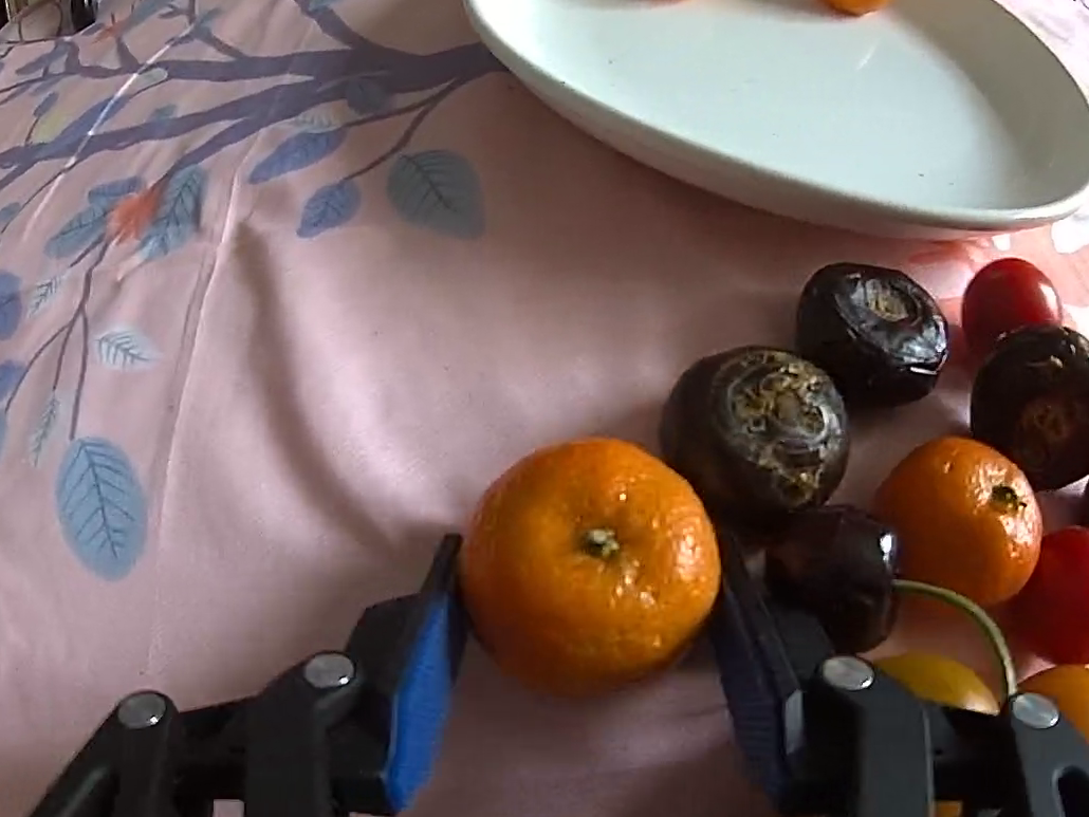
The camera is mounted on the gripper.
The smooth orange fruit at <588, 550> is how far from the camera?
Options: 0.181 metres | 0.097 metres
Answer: 0.097 metres
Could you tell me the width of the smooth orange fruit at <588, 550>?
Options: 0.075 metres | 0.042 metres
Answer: 0.042 metres
